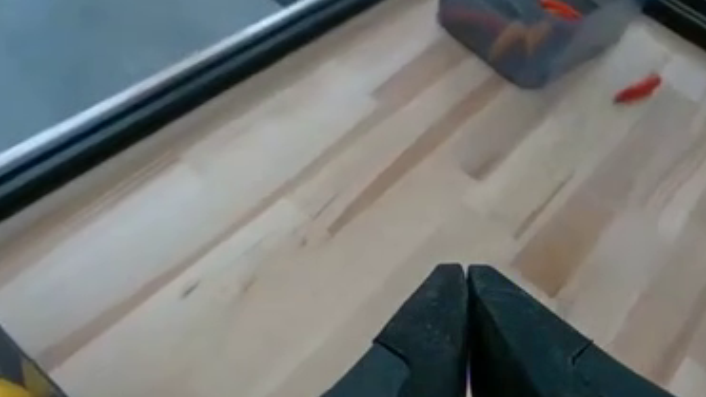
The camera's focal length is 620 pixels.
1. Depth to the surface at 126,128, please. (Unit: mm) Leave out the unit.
417
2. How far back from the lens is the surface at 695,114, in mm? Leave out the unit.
531
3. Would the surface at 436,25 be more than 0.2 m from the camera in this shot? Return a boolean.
true
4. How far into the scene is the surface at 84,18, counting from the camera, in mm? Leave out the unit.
1786
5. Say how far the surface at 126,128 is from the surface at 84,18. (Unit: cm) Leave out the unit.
156.3
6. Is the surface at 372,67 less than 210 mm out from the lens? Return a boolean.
false
